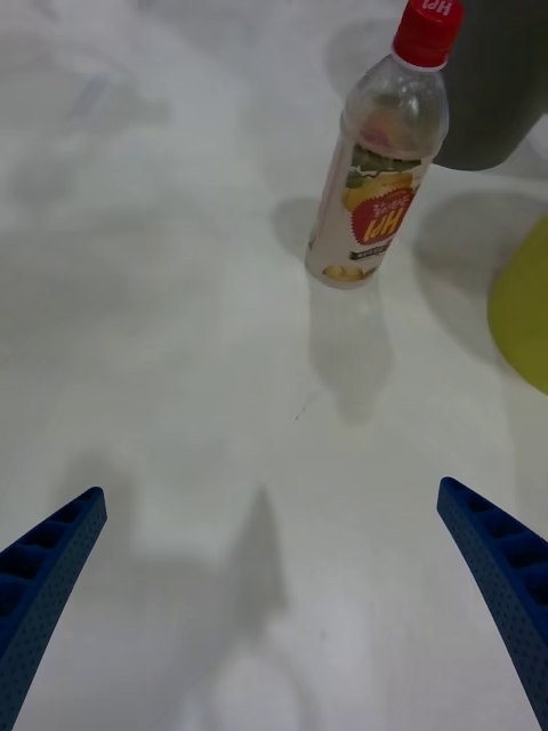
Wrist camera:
depth at pixel (200, 460) = 32 cm.
pixel (373, 431) vs pixel (93, 65) closest = Pixel (373, 431).
the bottle z distance from camera = 28 cm.
